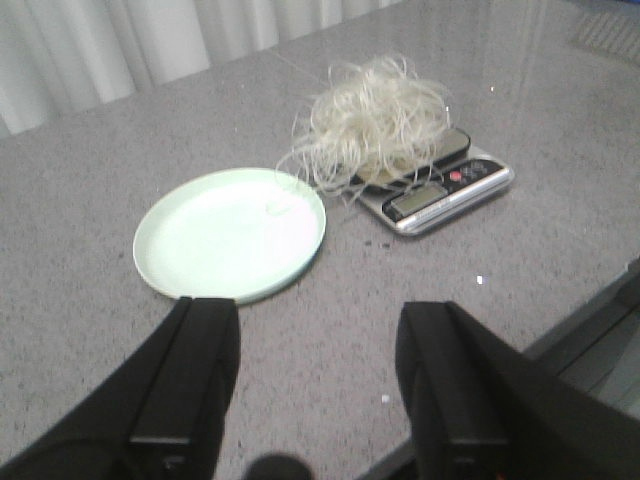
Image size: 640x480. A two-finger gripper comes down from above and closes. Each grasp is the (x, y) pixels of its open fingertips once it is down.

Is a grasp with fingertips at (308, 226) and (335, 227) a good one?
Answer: Yes

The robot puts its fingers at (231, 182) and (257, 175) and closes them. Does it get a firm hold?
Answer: No

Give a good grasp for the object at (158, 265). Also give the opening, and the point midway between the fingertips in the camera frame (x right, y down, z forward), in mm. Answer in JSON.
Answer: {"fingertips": [[246, 193], [249, 166]], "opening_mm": 49, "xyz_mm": [-80, -42, 536]}

